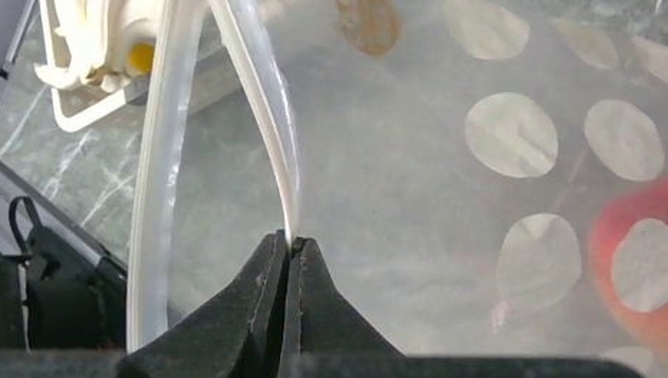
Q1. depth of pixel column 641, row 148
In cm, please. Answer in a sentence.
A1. Judging by eye, pixel column 641, row 148 is 24.7 cm from the camera.

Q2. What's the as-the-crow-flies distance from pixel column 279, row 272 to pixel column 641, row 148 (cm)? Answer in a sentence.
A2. The distance separating pixel column 279, row 272 and pixel column 641, row 148 is roughly 18.8 cm.

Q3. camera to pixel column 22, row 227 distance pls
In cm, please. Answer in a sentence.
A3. Pixel column 22, row 227 is at a depth of 54.2 cm.

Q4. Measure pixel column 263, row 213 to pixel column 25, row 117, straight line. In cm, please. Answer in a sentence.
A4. distance from pixel column 263, row 213 to pixel column 25, row 117 is roughly 29.3 cm

